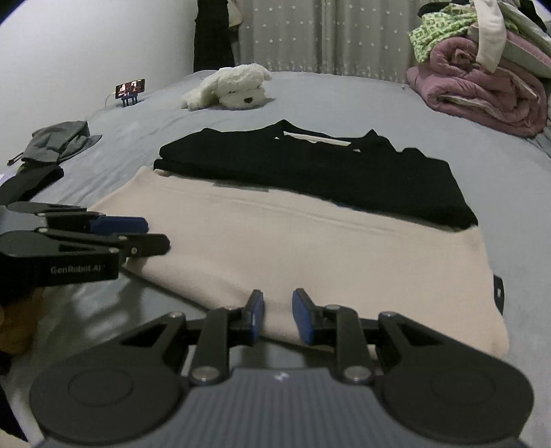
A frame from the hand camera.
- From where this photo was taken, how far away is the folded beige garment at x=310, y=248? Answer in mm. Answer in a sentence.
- Looking through the camera, the folded beige garment at x=310, y=248 is about 199 mm away.
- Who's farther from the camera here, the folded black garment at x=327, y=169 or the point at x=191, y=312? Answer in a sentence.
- Ranking the folded black garment at x=327, y=169 and the point at x=191, y=312 by depth, the farther comes out as the folded black garment at x=327, y=169.
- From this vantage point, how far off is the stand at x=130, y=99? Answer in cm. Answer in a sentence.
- From the lens, the stand at x=130, y=99 is about 101.4 cm away.
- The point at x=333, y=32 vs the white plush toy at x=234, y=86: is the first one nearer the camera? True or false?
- False.
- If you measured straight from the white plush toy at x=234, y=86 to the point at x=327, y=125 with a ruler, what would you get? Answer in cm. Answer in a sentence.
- The estimated distance from the point at x=327, y=125 to the white plush toy at x=234, y=86 is 27.5 cm.
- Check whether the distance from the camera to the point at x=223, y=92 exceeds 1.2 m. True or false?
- False.
